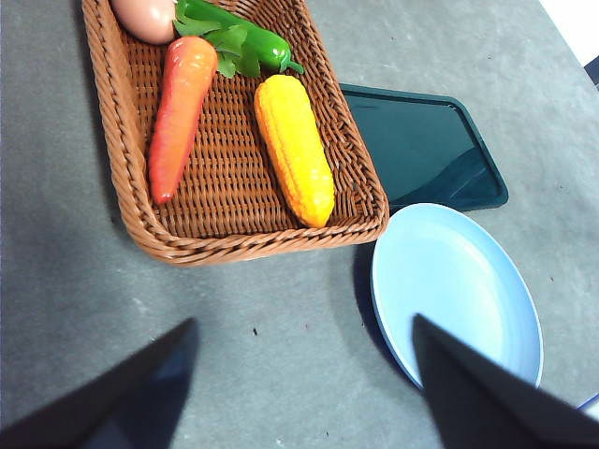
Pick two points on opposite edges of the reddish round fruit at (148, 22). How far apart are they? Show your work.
Real size ≈ 4.0 cm
Edges: (121, 22), (171, 22)
Size in the image = 171 - 121 = 50 px
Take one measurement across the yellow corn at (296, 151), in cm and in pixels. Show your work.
Real size ≈ 4.4 cm
Edges: (272, 160), (322, 143)
Size in the image = √((322 - 272)² + (160 - 143)²) = 53 px
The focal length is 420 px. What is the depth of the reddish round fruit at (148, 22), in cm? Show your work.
Depth = focal length · real size / size in the image = 420 · 4.0 / 50 = 33.6 cm
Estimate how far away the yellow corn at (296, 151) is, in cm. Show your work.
Depth = focal length · real size / size in the image = 420 · 4.4 / 53 = 34.9 cm
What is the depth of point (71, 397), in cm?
8.0
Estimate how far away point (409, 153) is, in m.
0.49
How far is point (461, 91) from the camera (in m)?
0.62
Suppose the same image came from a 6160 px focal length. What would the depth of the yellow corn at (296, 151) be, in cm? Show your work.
Depth = focal length · real size / size in the image = 6160 · 4.4 / 53 = 511.4 cm
